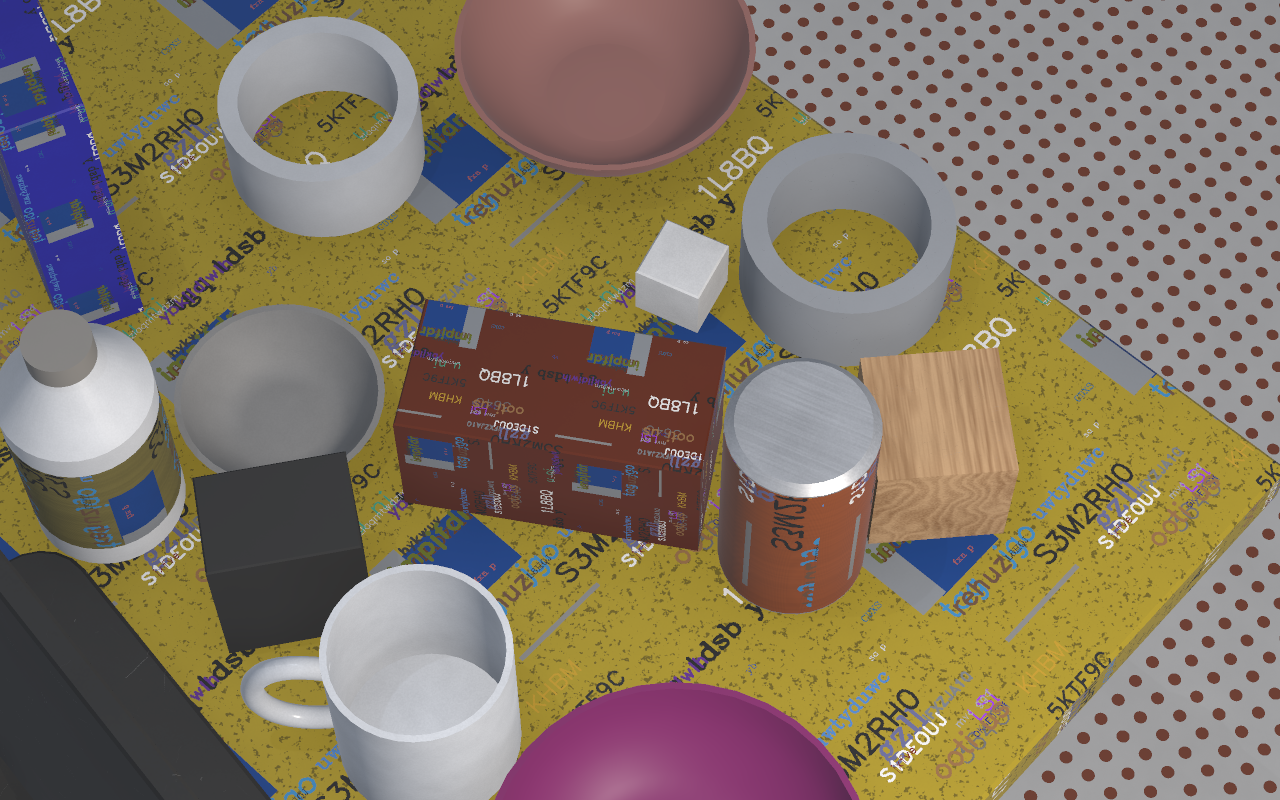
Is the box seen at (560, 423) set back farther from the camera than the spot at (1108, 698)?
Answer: No
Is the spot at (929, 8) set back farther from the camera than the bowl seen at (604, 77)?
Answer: Yes
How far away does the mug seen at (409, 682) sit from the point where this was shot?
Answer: 1.27 meters
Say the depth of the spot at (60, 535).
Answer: 1.28 meters
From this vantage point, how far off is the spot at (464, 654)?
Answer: 1.27 meters
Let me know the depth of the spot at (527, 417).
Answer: 1.25 meters
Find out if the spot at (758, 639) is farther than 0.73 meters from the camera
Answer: Yes
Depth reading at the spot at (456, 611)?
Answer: 1.23 meters
